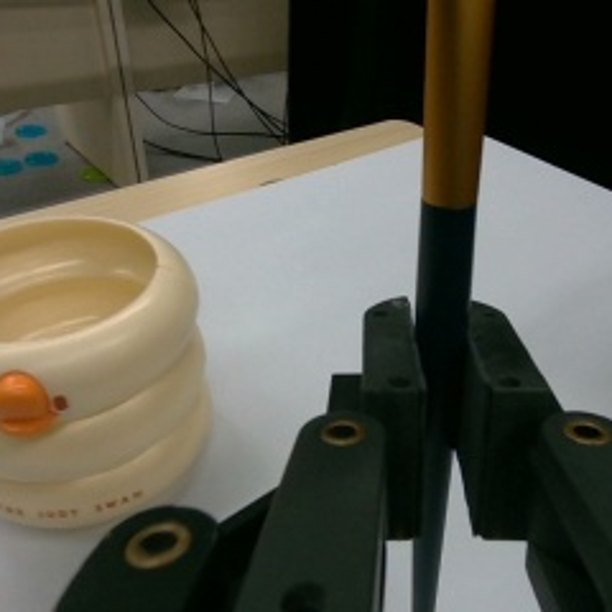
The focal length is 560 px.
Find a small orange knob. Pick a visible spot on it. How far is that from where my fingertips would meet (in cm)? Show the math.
Where the fingertips would meet: at (432, 343), depth ≈ 11.4 cm
Small orange knob: at (21, 414), depth ≈ 17.2 cm
Forward = object depth - fingertip depth = 17.2 - 11.4 = 5.8 cm
Right of the fingertips ≈ -12.4 cm
Down from the fingertips ≈ 2.6 cm
Distance = √(forward² + right² + down²) = √(5.8² + (-12.4)² + 2.6²) = 13.9 cm
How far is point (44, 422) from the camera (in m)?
0.177
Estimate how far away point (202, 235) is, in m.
0.414
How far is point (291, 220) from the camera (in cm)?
44.7
